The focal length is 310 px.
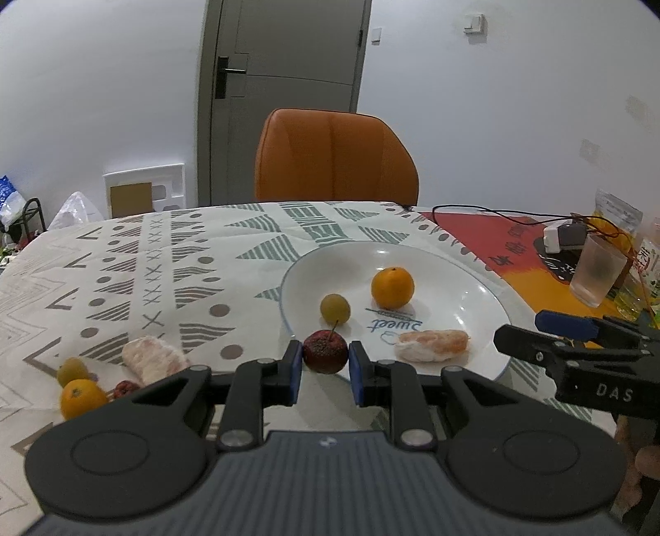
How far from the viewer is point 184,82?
1.19m

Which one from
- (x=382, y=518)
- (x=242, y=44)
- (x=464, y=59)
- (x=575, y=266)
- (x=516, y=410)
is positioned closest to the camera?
(x=382, y=518)

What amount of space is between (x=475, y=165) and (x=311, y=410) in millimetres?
1052

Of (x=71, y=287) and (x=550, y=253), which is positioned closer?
(x=71, y=287)

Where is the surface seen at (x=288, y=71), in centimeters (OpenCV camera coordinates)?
(-20.4, -107.9, 136.1)

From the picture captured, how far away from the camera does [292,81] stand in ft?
4.60

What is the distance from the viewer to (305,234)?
40.3cm

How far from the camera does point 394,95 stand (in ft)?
4.22

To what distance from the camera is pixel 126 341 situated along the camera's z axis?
21.0 cm

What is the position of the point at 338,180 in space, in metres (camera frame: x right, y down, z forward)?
(0.031, -0.256, 0.806)

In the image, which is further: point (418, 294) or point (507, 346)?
point (418, 294)

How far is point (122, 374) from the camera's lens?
18.9 centimetres

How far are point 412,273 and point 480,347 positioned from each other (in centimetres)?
11.3

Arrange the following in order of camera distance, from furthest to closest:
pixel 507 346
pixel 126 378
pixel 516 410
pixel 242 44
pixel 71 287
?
pixel 242 44 → pixel 71 287 → pixel 126 378 → pixel 507 346 → pixel 516 410

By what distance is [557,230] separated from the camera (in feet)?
1.62

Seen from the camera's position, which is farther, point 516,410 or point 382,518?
point 516,410

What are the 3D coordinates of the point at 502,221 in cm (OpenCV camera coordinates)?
(41.7, -12.8, 63.8)

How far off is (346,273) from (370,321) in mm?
58

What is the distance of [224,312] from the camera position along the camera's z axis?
0.26 metres

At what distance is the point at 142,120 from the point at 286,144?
1.11m

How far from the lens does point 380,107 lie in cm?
141.2

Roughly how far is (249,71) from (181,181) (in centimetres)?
68.4

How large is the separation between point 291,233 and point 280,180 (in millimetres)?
308
